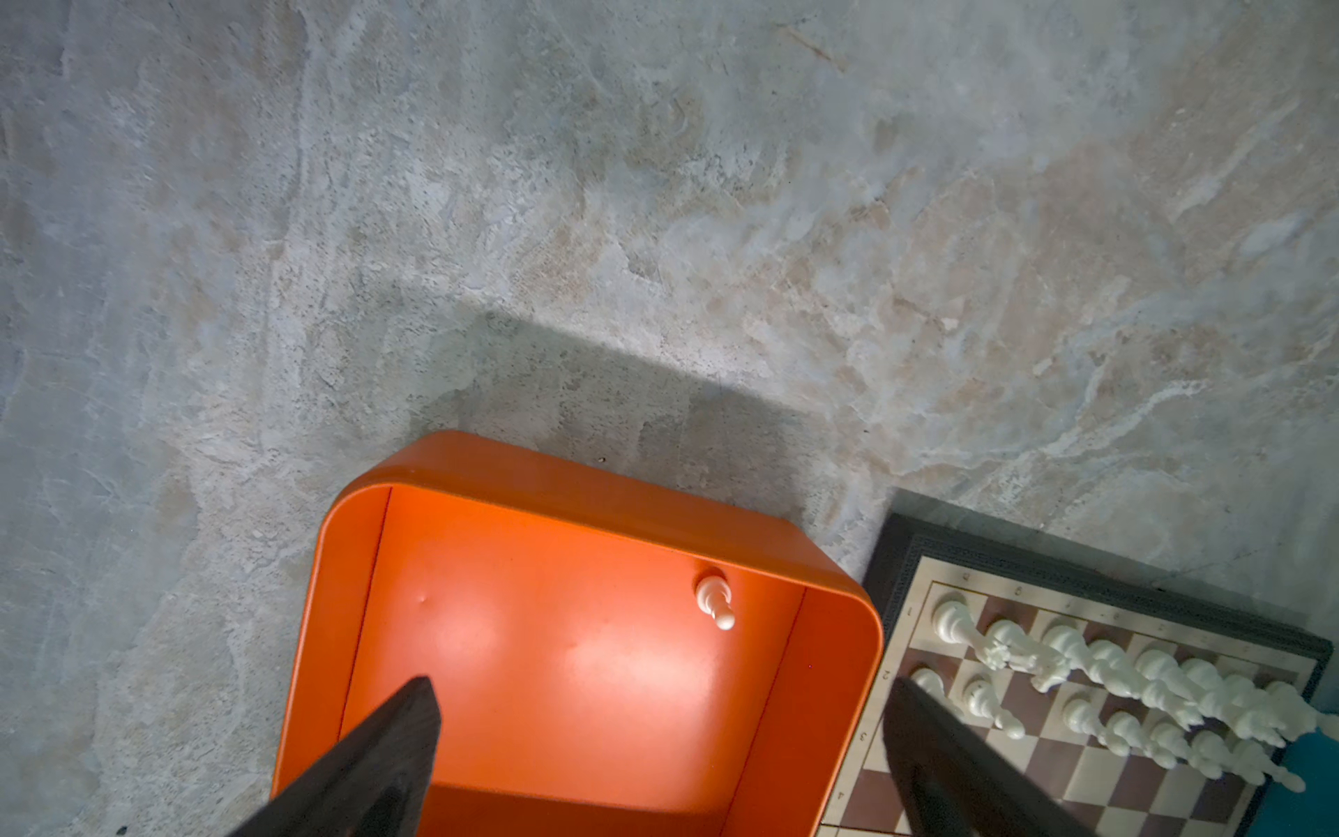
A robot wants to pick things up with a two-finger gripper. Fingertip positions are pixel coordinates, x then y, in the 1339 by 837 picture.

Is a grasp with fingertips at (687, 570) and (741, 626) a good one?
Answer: Yes

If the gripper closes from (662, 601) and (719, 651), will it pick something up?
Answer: No

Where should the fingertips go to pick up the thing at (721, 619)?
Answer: [[681, 602], [748, 587]]

